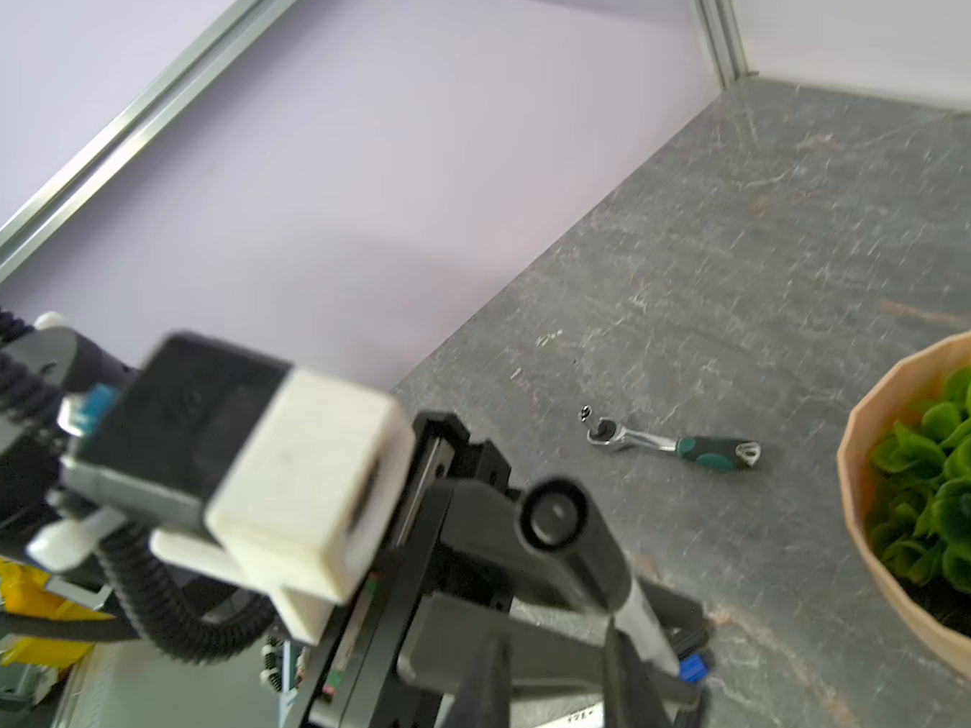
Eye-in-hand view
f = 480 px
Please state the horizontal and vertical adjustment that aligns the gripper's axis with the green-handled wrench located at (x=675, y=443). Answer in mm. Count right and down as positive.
103, 134
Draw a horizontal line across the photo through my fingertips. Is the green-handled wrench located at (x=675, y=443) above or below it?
above
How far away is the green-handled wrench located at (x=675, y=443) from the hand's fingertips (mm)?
323
